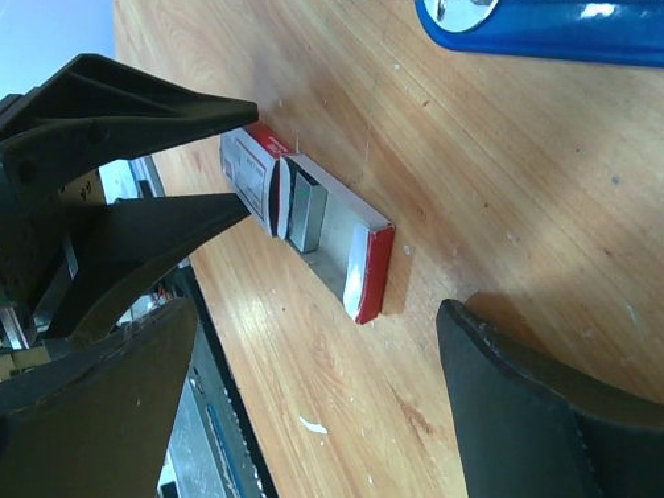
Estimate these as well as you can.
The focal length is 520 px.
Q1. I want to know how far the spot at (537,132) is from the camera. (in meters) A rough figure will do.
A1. 0.11

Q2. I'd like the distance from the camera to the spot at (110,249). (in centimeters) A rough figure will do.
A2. 23

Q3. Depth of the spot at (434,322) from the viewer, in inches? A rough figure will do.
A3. 6

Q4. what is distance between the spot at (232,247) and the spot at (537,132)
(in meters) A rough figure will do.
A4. 0.25

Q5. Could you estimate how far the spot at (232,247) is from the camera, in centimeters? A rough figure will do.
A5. 34

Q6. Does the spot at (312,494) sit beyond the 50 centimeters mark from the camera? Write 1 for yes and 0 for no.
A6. 0

